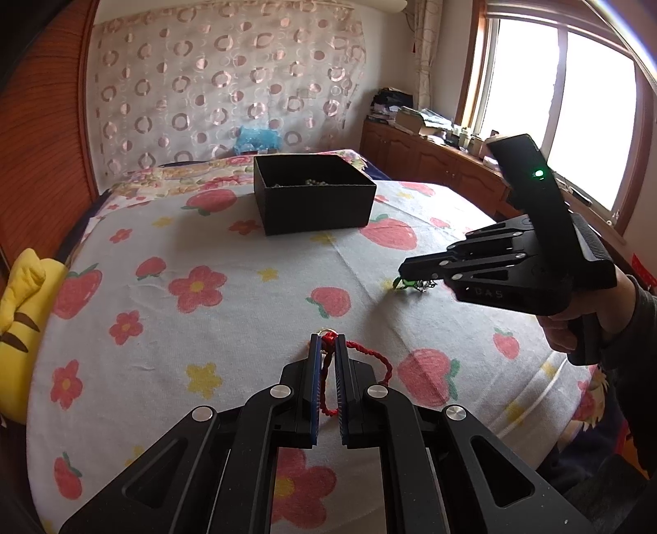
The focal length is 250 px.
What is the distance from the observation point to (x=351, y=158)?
1388 millimetres

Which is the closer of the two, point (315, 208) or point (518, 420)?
point (518, 420)

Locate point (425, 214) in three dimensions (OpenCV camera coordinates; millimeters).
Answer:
(154, -103, 372)

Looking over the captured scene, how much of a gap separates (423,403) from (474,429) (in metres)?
0.104

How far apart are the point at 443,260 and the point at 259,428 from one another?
181 millimetres

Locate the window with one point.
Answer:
(575, 103)

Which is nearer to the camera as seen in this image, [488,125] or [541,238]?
[541,238]

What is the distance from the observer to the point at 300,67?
1.511 meters

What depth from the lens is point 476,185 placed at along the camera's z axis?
122.7cm

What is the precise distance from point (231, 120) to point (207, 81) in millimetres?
424

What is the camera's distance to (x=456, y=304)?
8.91 inches

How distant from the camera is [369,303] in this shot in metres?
0.215

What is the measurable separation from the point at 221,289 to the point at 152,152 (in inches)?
83.30

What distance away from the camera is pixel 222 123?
162.7cm

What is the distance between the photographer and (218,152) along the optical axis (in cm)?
176.7

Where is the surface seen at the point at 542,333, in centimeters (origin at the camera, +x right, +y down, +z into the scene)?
(24.6, 6.2, 20.7)

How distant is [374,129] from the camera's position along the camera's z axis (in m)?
1.964

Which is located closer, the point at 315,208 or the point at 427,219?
the point at 315,208
